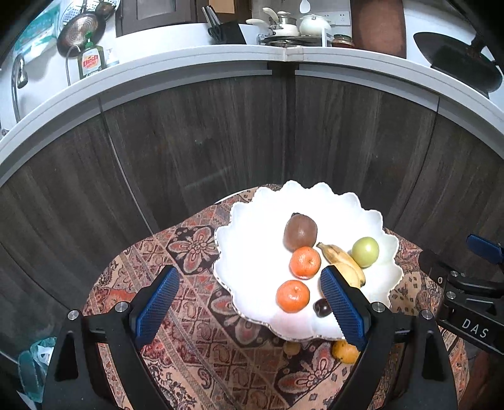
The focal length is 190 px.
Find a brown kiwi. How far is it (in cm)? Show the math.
Pixel: (300, 232)
Endpoints: (284, 230), (316, 235)
Span in the image = √((316 − 284)² + (235 − 230)²) = 32 px
Physical span ≈ 5.3 cm
Distance from the camera = focal length × physical span ÷ span in the image = 190 × 5.3 ÷ 32 = 31.5 cm
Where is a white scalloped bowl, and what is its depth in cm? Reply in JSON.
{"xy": [251, 266], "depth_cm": 29.3}
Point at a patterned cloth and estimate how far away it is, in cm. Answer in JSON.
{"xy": [209, 359], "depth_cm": 20.1}
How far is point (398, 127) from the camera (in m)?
0.26
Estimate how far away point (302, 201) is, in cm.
36.2
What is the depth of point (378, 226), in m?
0.28
